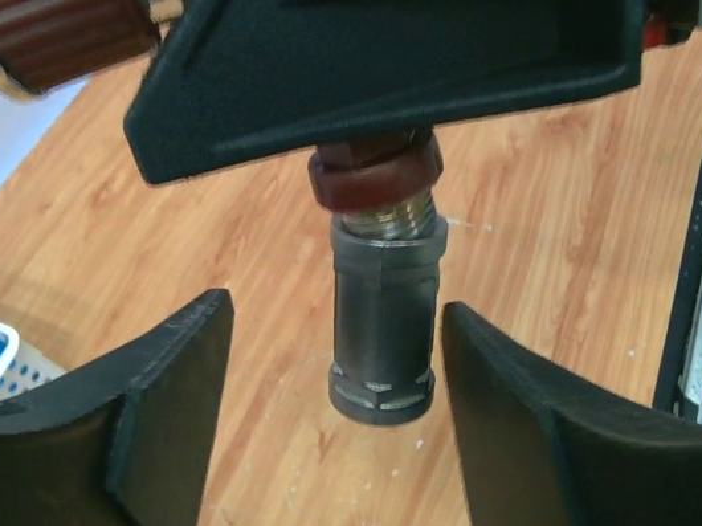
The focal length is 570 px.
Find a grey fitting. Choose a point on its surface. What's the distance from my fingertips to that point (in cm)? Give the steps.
Where the fingertips would meet: pixel (335, 310), depth ≈ 14.9 cm
Grey fitting: pixel (380, 378), depth ≈ 12.7 cm
Forward = object depth - fingertip depth = 12.7 - 14.9 = -2.2 cm
Right of the fingertips ≈ 1.0 cm
Down from the fingertips ≈ 1.2 cm
Straight-line distance = sqrt(forward^2 + right^2 + down^2) = sqrt((-2.2)^2 + 1.0^2 + 1.2^2) = 2.7 cm
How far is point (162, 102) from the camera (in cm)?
8.9
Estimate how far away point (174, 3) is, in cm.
8.9
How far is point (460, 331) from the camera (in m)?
0.12
